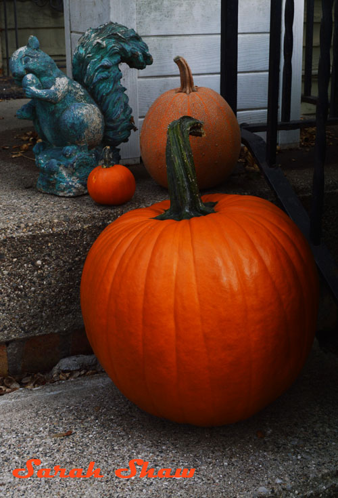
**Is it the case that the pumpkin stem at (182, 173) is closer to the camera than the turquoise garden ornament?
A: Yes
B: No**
A

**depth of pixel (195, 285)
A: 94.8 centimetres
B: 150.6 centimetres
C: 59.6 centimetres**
A

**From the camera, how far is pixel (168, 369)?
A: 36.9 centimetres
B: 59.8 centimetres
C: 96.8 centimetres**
C

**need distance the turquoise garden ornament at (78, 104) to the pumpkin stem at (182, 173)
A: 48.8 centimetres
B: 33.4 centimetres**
B

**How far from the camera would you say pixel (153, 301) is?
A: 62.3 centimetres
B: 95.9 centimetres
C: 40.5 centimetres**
B

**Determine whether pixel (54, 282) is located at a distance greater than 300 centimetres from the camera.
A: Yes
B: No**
B

